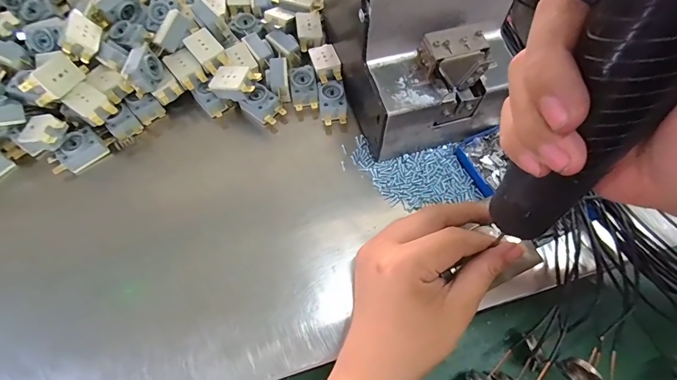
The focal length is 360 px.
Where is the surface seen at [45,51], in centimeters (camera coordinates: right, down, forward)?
(-28.7, -13.5, 35.7)

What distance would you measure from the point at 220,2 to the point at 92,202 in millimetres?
258

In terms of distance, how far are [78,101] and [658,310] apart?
50.8 cm

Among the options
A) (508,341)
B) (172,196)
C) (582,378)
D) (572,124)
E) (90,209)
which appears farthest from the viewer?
(172,196)

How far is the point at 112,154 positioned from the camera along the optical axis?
0.36 metres

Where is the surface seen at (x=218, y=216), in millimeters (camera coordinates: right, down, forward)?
(-170, 37, 515)

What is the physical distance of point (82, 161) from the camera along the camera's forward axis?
345mm

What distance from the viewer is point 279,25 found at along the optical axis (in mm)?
387

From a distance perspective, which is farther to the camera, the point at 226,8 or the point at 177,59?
the point at 226,8

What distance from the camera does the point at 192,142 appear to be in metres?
0.50

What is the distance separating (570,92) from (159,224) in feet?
1.46

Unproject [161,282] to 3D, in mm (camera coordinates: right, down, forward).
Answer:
(-206, 108, 425)

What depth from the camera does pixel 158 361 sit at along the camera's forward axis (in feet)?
0.91

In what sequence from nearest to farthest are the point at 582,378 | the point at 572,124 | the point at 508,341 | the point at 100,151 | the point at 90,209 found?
1. the point at 572,124
2. the point at 582,378
3. the point at 508,341
4. the point at 100,151
5. the point at 90,209

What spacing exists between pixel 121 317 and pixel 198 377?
0.15m

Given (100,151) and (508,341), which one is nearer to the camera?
(508,341)

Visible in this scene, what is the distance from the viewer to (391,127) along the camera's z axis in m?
0.29

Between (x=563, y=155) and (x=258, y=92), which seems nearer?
(x=563, y=155)

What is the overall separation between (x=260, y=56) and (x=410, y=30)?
0.534 ft

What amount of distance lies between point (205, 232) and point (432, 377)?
0.34 meters

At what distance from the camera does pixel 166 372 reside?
0.901 feet

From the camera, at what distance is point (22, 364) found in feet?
0.91

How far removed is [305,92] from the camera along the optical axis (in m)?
0.36
